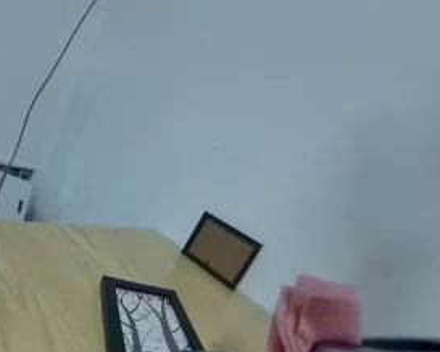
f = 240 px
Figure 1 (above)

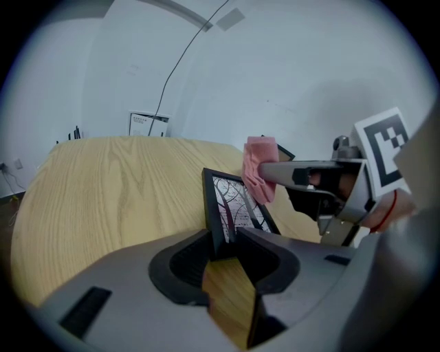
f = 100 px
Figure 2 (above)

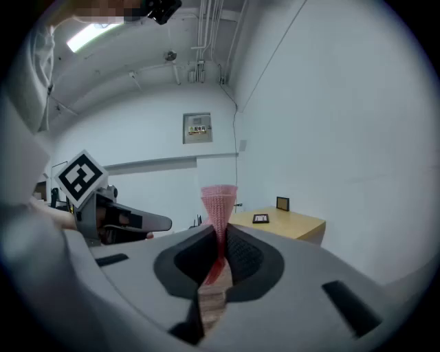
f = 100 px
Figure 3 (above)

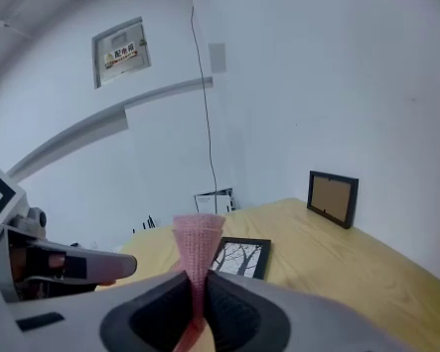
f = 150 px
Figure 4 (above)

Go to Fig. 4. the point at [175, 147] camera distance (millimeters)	1044
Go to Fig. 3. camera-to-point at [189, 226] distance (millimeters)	1506
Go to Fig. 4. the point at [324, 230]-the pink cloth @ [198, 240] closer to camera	pink cloth @ [198, 240]
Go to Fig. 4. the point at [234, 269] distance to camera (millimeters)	225
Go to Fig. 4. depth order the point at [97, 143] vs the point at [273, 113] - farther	point at [97, 143]
